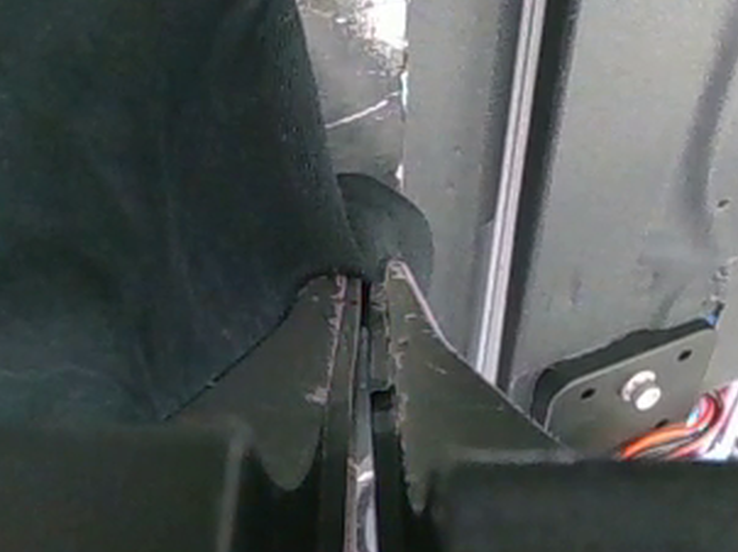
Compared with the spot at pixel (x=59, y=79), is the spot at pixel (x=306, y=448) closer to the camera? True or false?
true

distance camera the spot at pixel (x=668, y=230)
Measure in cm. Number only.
29.1

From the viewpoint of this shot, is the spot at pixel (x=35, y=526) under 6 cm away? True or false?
true

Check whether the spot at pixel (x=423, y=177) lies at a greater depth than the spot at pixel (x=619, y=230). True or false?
false

